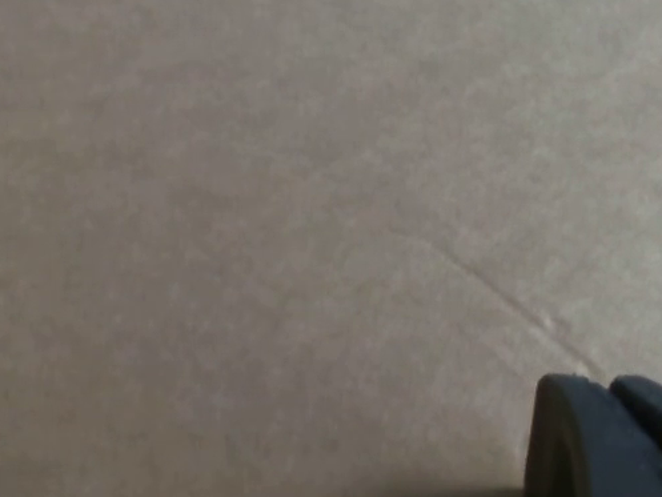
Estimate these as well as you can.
### What's farther from the viewpoint: pixel (453, 153) or pixel (165, 287)? Reply in plain English.
Pixel (453, 153) is farther.

### What's the z-distance of pixel (609, 357) from the camera? Reply in plain English.
Its depth is about 0.156 m.

### Which is more close to camera, pixel (287, 485) or pixel (129, 181)? Reply in plain English.
pixel (287, 485)

